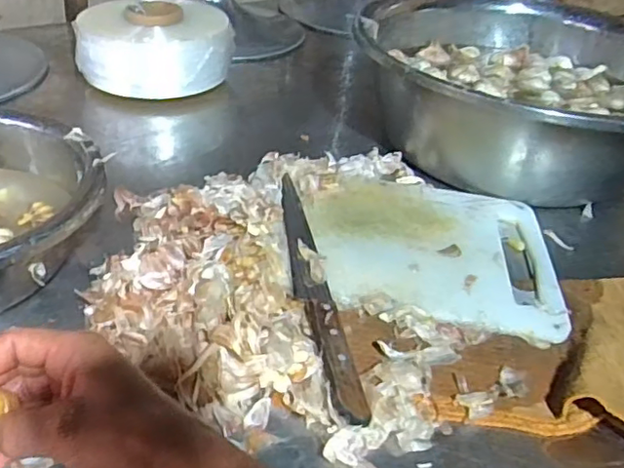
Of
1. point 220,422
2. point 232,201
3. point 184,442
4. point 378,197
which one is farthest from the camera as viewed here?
point 378,197

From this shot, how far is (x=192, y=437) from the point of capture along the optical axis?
332 mm

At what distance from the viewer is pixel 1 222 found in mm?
584

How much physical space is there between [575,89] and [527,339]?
47.8cm

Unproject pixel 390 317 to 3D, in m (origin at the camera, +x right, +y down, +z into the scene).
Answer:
(0.073, 0.078, 0.570)

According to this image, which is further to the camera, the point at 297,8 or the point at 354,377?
the point at 297,8

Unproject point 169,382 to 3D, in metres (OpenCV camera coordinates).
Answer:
(-0.115, 0.119, 0.469)

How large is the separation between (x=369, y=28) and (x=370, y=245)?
1.124ft

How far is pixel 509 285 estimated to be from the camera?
625 millimetres

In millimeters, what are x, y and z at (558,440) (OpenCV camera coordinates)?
(193, 163, 492)

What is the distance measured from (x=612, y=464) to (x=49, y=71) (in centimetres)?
95.8

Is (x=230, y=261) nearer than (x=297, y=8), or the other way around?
(x=230, y=261)

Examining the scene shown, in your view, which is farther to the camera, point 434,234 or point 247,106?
point 247,106

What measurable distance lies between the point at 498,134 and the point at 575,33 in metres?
0.282

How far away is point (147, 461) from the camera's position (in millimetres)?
320

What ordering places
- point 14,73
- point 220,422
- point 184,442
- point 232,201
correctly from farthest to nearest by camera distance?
1. point 14,73
2. point 232,201
3. point 220,422
4. point 184,442

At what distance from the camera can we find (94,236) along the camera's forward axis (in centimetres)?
61.9

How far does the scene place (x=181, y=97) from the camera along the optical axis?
94.3 centimetres

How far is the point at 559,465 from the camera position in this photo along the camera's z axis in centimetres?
47.9

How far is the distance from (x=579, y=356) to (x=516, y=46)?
2.000 feet

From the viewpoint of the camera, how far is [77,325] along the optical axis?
0.532 m

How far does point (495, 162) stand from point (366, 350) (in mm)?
338

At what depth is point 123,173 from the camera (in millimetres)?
739
